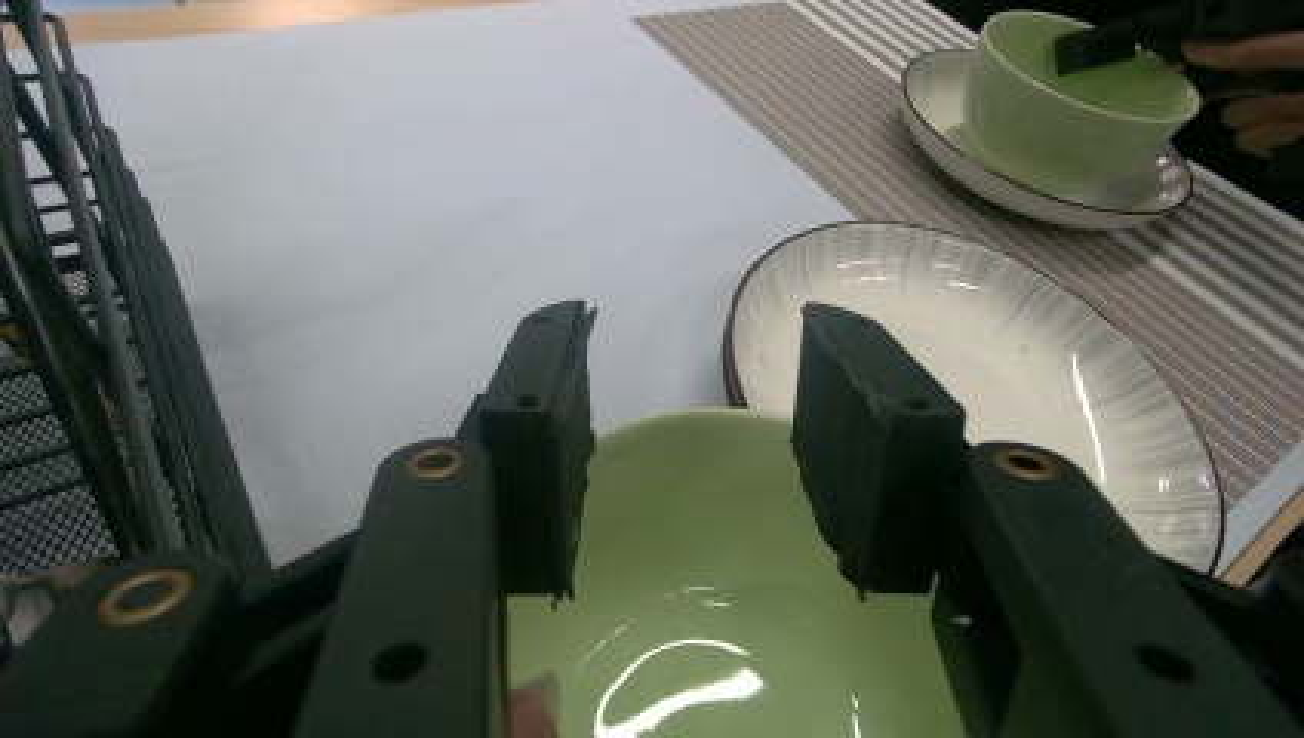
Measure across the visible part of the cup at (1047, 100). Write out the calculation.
Actual size ~ 11.1 cm
Endpoints: (969, 65), (1157, 150)
Size in pixels = sqrt((1157 - 969)**2 + (150 - 65)**2) = 206 px
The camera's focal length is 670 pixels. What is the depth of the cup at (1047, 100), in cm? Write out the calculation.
Depth = focal length * actual size / size in pixels = 670 * 11.1 / 206 = 36.1 cm
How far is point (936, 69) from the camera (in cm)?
44.4
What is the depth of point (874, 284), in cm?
30.3
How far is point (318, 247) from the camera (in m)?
0.288
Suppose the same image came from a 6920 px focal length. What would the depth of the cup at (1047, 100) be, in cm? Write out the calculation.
Depth = focal length * actual size / size in pixels = 6920 * 11.1 / 206 = 372.9 cm
